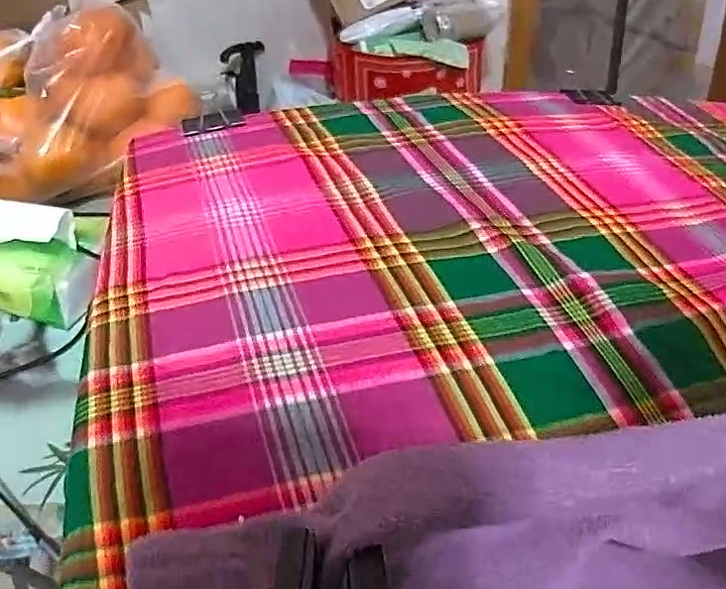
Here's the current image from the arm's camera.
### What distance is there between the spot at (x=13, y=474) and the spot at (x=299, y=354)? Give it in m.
0.245 m

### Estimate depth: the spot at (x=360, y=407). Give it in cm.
24.3 cm

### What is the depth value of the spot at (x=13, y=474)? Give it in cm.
35.5 cm

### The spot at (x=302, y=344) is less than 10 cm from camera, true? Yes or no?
No

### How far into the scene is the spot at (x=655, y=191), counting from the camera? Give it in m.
0.389 m

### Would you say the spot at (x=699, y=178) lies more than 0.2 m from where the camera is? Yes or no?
Yes

